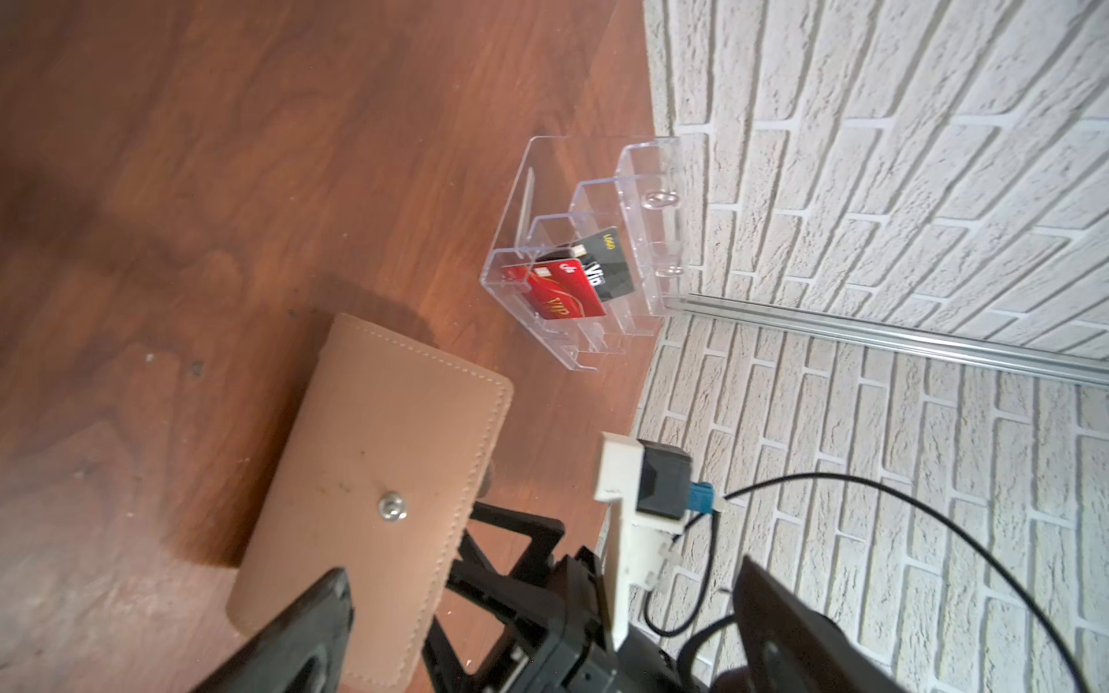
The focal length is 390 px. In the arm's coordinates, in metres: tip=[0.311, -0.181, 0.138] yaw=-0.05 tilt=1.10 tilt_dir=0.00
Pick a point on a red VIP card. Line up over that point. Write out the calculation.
Red VIP card: pixel (561, 297)
Where the gripper would land: (249, 434)
Gap right in the image: about 0.199 m
Gap up in the image: about 0.002 m
Image right, in the arm's axes = (cos(yaw), sin(yaw)) = (cos(-0.05), sin(-0.05)) = (0.999, -0.050)
Image up, in the arm's axes = (-sin(yaw), cos(yaw)) = (0.050, 0.999)
Move = gap right * image right + gap up * image up = 0.199 * (0.999, -0.050) + 0.002 * (0.050, 0.999) = (0.199, -0.008) m
New position = tip + move = (0.311, -0.181) + (0.199, -0.008) = (0.510, -0.189) m
Distance to move = sqrt(0.199^2 + (-0.008)^2) = 0.199 m
Lined up to begin with (within 0.02 m)? 0.199 >= 0.02, so no
